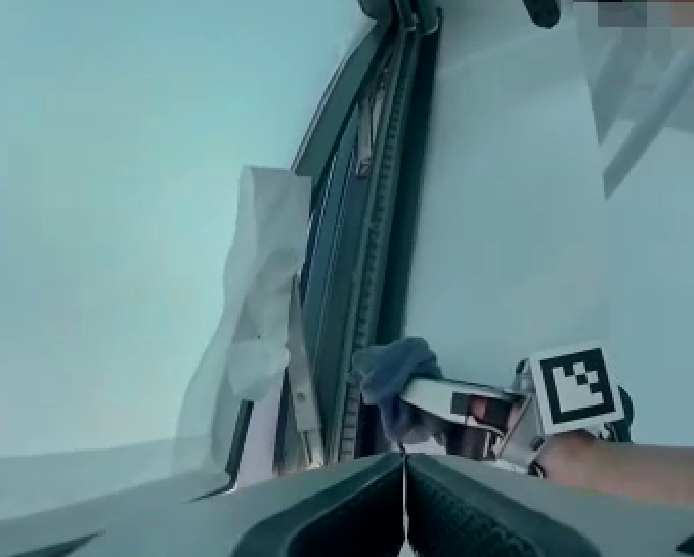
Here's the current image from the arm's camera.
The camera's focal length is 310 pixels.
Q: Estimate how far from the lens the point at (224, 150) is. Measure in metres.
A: 0.324 metres
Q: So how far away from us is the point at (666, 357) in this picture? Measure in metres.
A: 0.913 metres
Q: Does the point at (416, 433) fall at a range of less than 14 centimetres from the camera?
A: no
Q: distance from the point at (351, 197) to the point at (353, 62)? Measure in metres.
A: 0.240 metres
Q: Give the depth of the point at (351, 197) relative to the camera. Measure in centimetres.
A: 42.8 centimetres
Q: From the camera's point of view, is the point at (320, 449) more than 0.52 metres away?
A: no
